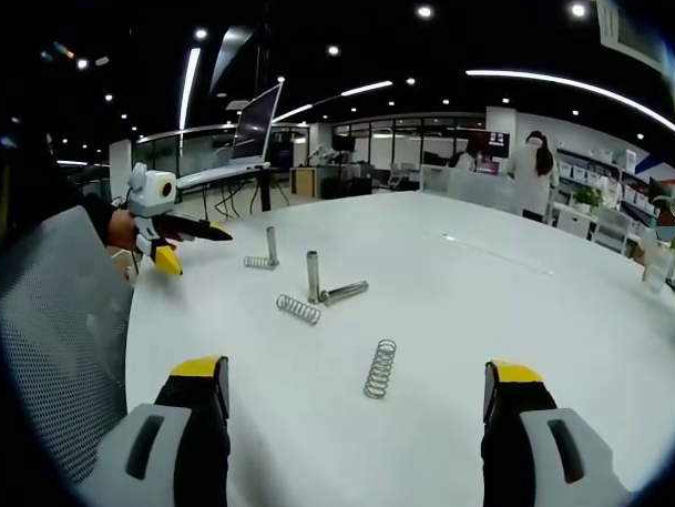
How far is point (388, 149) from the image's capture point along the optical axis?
593.0cm

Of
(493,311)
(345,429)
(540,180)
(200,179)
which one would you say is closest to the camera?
(345,429)

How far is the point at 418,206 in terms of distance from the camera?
0.782 meters

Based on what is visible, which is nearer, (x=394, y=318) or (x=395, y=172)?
(x=394, y=318)

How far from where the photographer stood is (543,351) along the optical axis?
0.152 meters

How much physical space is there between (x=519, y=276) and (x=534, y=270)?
65mm

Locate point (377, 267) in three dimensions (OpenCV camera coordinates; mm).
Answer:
(58, 21, 339)

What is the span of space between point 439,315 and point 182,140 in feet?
22.895

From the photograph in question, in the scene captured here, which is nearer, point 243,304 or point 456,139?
point 243,304

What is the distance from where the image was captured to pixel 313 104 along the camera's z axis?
206.34 inches

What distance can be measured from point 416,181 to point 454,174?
3.459m

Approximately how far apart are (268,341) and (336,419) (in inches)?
3.94

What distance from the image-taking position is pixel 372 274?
0.322 meters

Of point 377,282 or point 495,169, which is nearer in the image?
point 377,282

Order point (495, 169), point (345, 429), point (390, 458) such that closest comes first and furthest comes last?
point (390, 458) < point (345, 429) < point (495, 169)

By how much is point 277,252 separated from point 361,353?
0.857 feet

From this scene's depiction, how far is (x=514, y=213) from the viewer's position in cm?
97.7

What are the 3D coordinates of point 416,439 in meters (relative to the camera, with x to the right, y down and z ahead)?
(0.048, 0.118, 0.108)

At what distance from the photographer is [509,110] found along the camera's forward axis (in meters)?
3.548

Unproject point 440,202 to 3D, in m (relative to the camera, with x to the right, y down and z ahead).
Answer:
(0.425, -0.215, 0.891)

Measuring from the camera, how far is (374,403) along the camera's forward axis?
13.9cm

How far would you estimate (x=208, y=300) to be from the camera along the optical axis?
0.259 meters

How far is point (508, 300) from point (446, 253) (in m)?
0.160
